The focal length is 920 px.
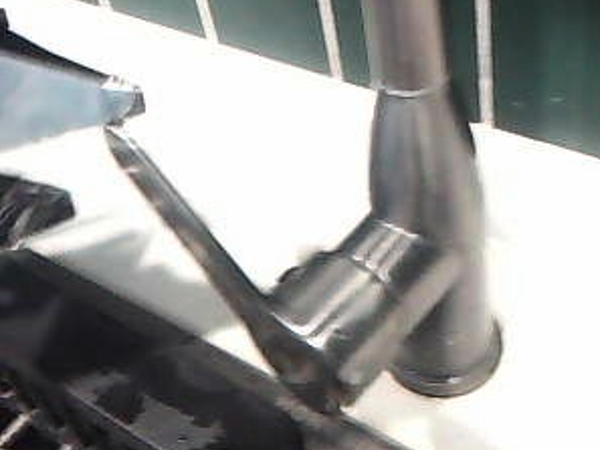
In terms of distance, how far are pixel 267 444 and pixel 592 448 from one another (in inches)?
4.68

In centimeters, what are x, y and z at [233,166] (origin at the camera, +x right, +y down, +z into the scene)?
(-3.5, -3.1, 48.0)

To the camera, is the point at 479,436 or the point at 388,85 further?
the point at 479,436

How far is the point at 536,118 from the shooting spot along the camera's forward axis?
365mm

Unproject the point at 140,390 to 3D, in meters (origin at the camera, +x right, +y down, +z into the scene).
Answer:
(-0.064, 0.066, 0.383)

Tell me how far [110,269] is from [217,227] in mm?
54

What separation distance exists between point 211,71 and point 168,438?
0.610 feet

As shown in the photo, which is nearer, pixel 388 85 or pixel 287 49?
pixel 388 85

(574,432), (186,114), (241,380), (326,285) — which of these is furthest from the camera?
(186,114)

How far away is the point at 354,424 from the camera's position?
35.7cm

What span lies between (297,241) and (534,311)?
11.5 centimetres

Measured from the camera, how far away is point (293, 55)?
43.2cm

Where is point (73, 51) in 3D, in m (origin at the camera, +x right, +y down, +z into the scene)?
(-0.130, -0.100, 0.527)

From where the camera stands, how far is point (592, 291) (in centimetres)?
38.3

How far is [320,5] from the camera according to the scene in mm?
396

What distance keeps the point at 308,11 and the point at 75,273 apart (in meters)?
0.16

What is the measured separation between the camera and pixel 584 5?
1.028ft

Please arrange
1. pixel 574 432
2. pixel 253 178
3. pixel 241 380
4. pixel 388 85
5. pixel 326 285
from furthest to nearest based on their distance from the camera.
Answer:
pixel 253 178 → pixel 241 380 → pixel 574 432 → pixel 326 285 → pixel 388 85

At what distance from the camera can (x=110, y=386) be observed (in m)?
0.39

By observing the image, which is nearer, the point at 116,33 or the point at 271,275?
the point at 271,275

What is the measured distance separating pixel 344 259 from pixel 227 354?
110 millimetres

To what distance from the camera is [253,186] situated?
46.7cm

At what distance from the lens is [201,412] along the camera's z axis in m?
0.37
